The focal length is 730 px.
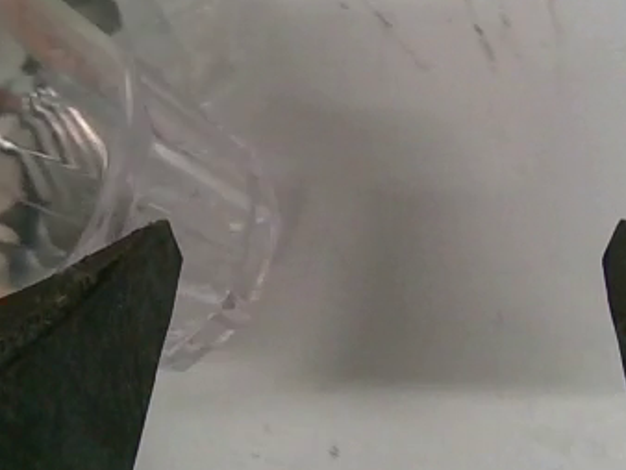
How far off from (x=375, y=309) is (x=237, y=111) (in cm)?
8.0

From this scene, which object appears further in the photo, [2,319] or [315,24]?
[315,24]

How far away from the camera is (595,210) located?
0.209 meters

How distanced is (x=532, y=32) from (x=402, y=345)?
0.110 meters

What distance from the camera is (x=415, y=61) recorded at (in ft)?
0.771

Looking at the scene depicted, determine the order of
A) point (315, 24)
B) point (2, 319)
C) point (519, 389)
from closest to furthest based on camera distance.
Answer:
point (2, 319) < point (519, 389) < point (315, 24)

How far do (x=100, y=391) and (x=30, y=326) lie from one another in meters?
0.022

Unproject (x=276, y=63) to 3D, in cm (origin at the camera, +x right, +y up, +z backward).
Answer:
(-1.2, 5.8, -24.4)

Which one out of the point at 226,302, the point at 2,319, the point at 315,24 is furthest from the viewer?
the point at 315,24

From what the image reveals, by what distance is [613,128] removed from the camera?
21.6 cm

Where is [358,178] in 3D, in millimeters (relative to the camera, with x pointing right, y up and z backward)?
(14, 18, -226)

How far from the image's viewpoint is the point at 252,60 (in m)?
0.245

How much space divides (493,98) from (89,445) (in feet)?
0.539

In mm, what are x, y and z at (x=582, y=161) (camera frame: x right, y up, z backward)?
(82, 22, -215)

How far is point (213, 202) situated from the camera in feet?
0.717

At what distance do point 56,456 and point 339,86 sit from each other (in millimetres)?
164

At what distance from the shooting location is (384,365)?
0.208m

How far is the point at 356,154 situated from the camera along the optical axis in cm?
22.9

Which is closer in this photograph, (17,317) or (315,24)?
(17,317)

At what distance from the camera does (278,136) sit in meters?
0.235

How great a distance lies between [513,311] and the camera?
0.205 meters
